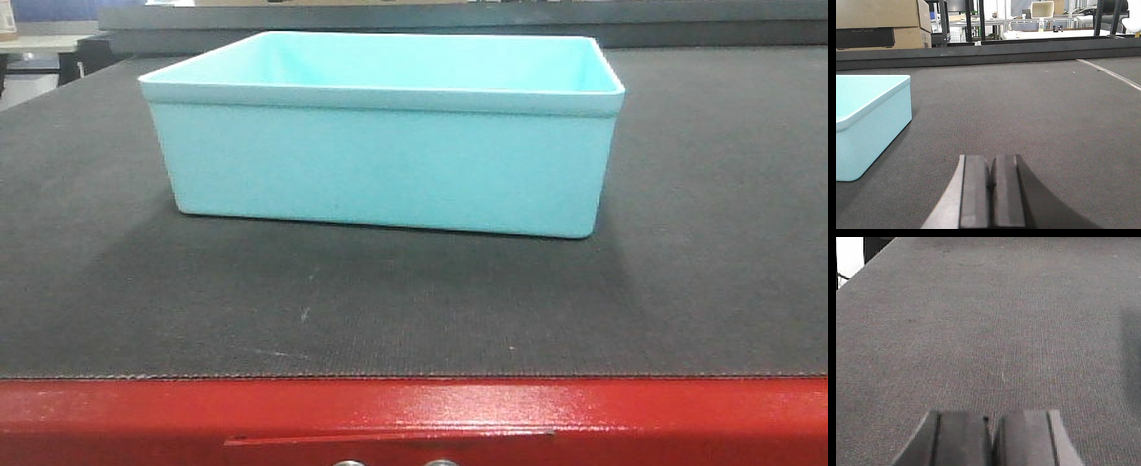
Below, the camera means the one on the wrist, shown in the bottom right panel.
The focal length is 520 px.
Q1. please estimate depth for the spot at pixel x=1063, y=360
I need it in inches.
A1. Approximately 20.1 in

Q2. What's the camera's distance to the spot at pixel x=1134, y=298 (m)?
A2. Approximately 0.681 m

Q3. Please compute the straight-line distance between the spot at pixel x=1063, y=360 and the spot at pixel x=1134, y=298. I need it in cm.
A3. Approximately 22.3 cm

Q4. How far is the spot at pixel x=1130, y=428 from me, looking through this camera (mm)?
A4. Approximately 408 mm

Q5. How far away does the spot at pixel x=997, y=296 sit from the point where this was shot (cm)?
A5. Approximately 67.5 cm

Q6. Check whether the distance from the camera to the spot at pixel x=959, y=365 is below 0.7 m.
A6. Yep

